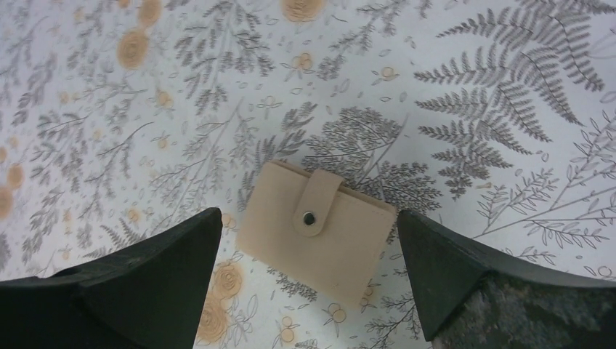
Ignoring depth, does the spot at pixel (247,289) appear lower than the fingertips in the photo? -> yes
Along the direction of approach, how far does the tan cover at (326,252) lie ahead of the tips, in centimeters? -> 1.9 cm
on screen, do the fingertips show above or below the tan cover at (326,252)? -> above
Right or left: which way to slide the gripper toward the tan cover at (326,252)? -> right
